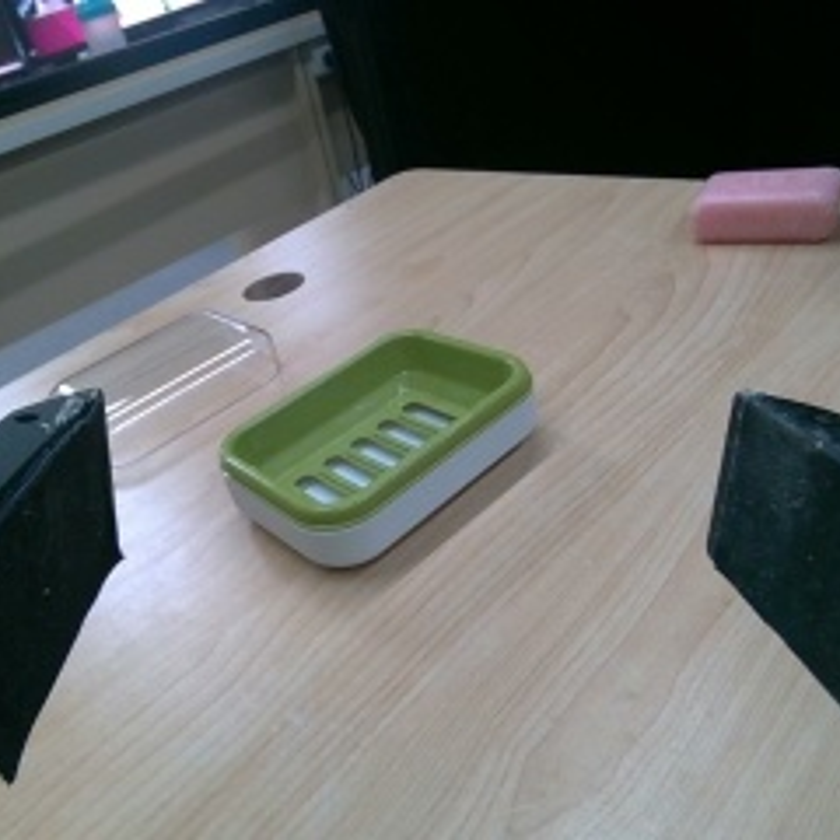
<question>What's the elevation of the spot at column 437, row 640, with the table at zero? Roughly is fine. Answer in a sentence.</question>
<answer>Measured up from the table, the spot at column 437, row 640 is at 0.00m.</answer>
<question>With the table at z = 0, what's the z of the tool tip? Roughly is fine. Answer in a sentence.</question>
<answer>The fingertips are 0.16m off the table.</answer>
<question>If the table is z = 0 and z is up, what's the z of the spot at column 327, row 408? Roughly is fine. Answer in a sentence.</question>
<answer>The spot at column 327, row 408 is 0.02m above the table.</answer>
